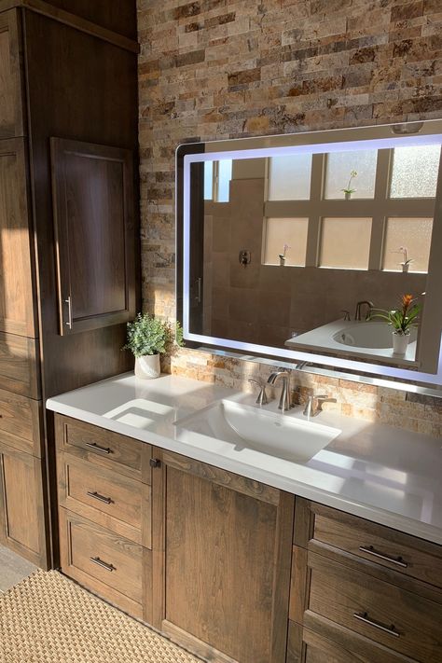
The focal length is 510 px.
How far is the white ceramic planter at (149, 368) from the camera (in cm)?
244.1
